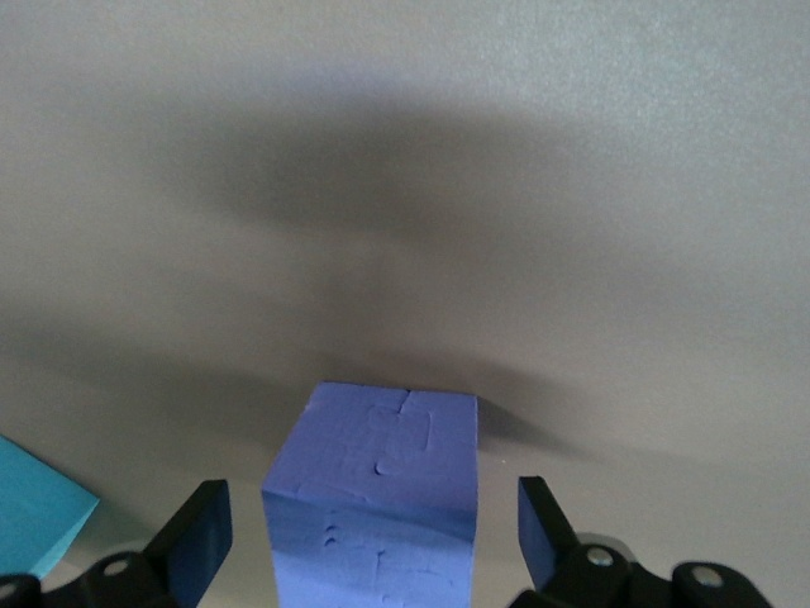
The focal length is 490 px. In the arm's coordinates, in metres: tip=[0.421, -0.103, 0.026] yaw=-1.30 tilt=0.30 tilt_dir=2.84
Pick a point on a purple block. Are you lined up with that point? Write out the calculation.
Purple block: pixel (380, 494)
Going straight down, the gripper lands at: (375, 484)
Error right in the picture ≈ 0.007 m
Error up in the picture ≈ 0.017 m (as if seen from straight overhead; perspective puts the point's pixel below the landing spot)
Picture right, in the arm's axes = (cos(yaw), sin(yaw)) = (cos(-1.30), sin(-1.30)) = (0.267, -0.964)
Picture up, in the arm's axes = (-sin(yaw), cos(yaw)) = (0.964, 0.267)
Move = error right * picture right + error up * picture up = 0.007 * (0.267, -0.964) + 0.017 * (0.964, 0.267) = (0.018, -0.002) m
Target = tip + move = (0.421, -0.103) + (0.018, -0.002) = (0.439, -0.105) m
Length of the move = sqrt(0.018^2 + (-0.002)^2) = 0.018 m
Lined up (within 0.02 m)? 0.018 < 0.02, so yes
